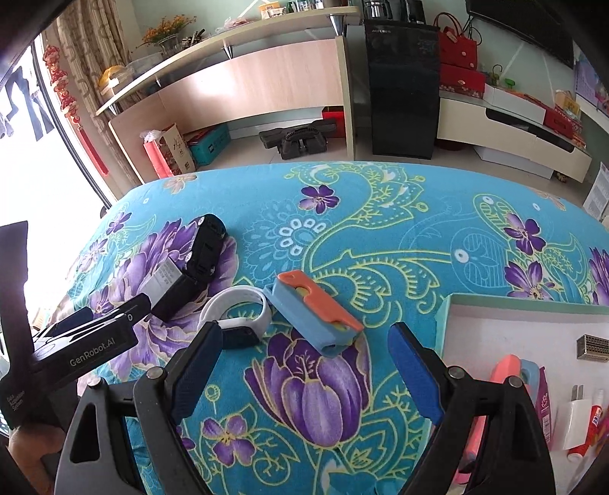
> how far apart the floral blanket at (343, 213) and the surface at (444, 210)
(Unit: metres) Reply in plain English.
A string stretched from the floral blanket at (343, 213) to the surface at (444, 210) would measure 0.111 metres.
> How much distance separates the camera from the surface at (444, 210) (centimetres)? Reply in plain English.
The distance between the lens and the surface at (444, 210) is 20.9 centimetres.
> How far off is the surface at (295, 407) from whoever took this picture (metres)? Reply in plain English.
Measured from the camera, the surface at (295, 407) is 0.140 metres away.
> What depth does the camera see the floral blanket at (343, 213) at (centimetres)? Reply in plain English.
The floral blanket at (343, 213) lies at roughly 22.9 centimetres from the camera.
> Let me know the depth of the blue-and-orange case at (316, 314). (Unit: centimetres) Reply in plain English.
The blue-and-orange case at (316, 314) has a depth from the camera of 14.8 centimetres.
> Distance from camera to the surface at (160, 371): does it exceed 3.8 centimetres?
yes
